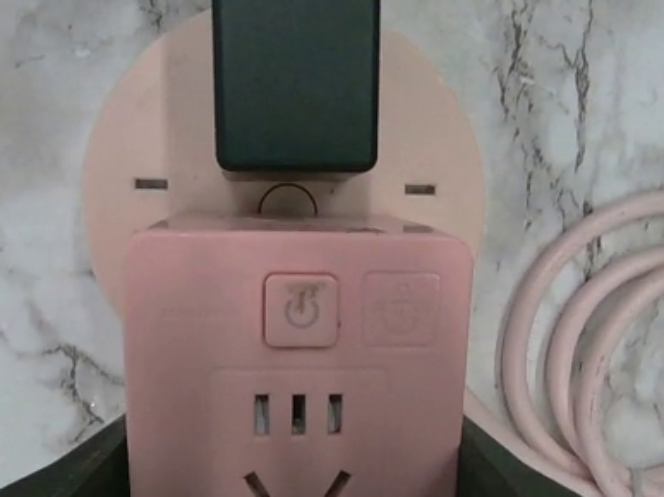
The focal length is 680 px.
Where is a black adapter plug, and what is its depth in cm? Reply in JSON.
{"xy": [295, 43], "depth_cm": 12.8}
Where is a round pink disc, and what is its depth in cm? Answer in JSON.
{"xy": [443, 146], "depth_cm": 16.6}
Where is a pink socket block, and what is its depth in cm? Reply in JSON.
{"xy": [302, 386], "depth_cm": 11.2}
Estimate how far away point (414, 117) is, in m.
0.16
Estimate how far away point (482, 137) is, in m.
0.20
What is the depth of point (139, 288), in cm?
10.6
